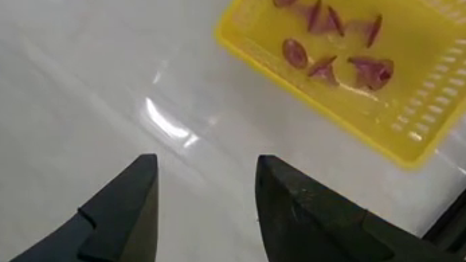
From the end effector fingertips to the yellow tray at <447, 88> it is twenty-four centimetres.
